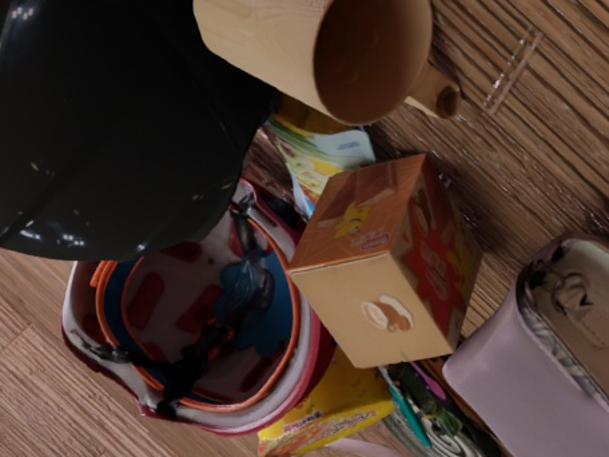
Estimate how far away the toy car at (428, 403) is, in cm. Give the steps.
Opposite edges: (400, 363), (451, 434)
Actual size parallel to the image plane ≈ 7.8 cm
Size in the image = √((451 − 400)² + (434 − 363)²) = 87 px
Focal length ≈ 1230 px
Distance from the camera = focal length × actual size / size in the image = 1230 × 7.8 / 87 = 110.3 cm
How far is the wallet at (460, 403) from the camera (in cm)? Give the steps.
Opposite edges: (426, 359), (499, 443)
Actual size parallel to the image plane ≈ 9.2 cm
Size in the image = √((499 − 426)² + (443 − 359)²) = 111 px
Distance from the camera = focal length × actual size / size in the image = 1230 × 9.2 / 111 = 101.9 cm
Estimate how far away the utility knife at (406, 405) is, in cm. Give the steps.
Opposite edges: (400, 363), (431, 450)
Actual size parallel to the image plane ≈ 8.1 cm
Size in the image = √((431 − 400)² + (450 − 363)²) = 92 px
Distance from the camera = focal length × actual size / size in the image = 1230 × 8.1 / 92 = 108.3 cm
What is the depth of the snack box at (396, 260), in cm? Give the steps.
Opposite edges: (384, 161), (384, 365)
Actual size parallel to the image plane ≈ 13.2 cm
Size in the image = 365 − 161 = 204 px
Distance from the camera = focal length × actual size / size in the image = 1230 × 13.2 / 204 = 79.6 cm
